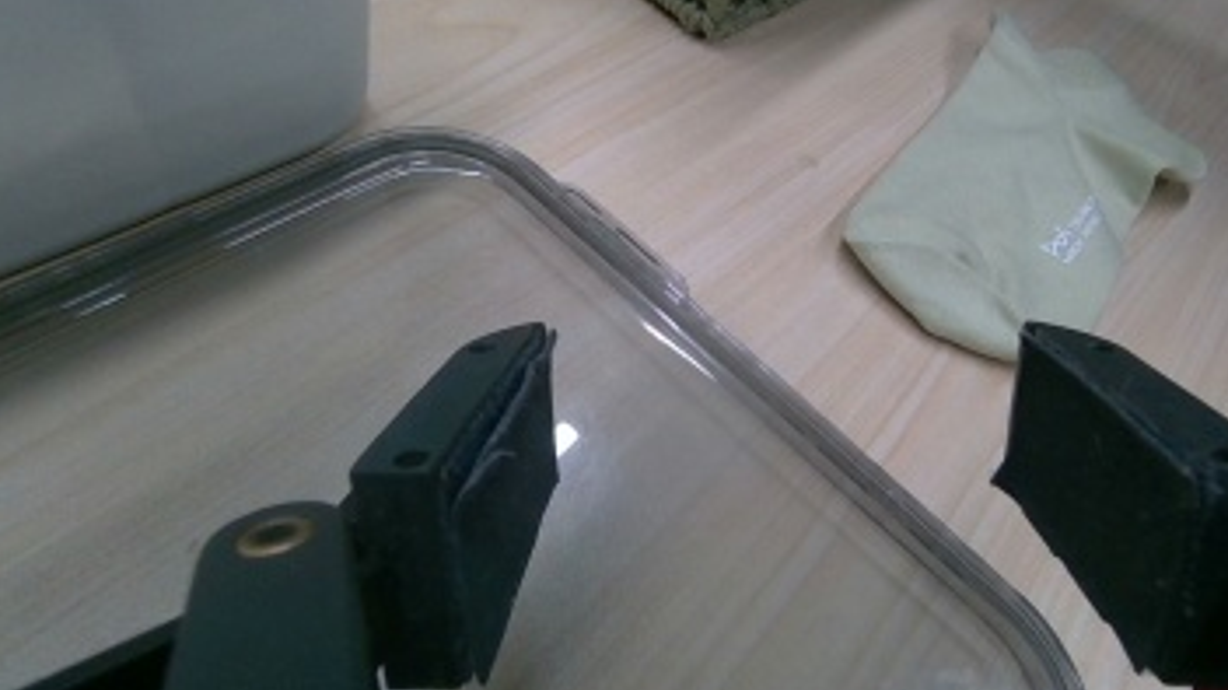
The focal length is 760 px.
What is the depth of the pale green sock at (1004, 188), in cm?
24.0
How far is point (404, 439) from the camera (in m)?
0.07
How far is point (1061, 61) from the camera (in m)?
0.30
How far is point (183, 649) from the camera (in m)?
0.05
